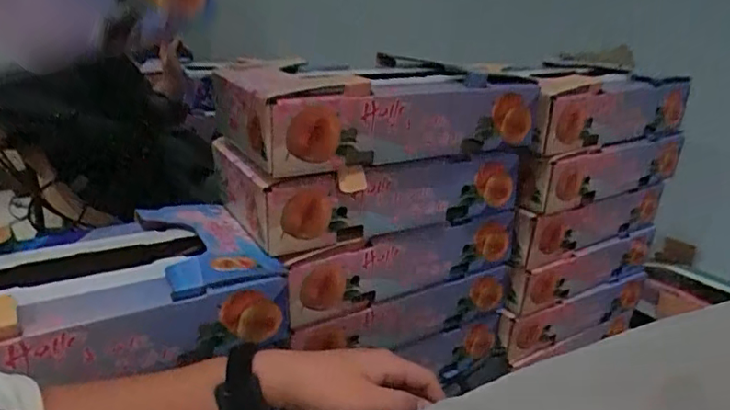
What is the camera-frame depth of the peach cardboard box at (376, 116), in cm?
79.3
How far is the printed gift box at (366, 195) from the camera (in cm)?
81.5
